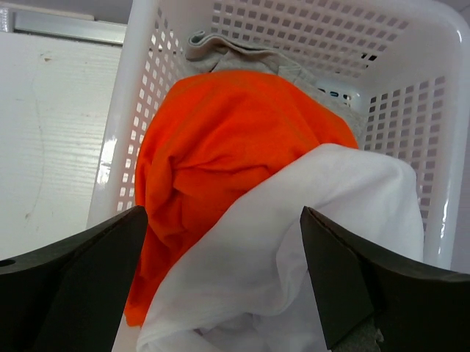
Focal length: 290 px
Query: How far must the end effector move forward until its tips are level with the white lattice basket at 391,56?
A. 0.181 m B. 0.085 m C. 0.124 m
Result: A
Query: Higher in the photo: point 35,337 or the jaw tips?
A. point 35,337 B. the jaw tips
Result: B
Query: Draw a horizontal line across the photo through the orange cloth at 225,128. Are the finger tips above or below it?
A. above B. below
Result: B
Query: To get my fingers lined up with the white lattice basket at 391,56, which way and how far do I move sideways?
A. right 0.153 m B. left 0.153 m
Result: A
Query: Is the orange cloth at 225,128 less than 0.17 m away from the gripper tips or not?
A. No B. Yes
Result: B
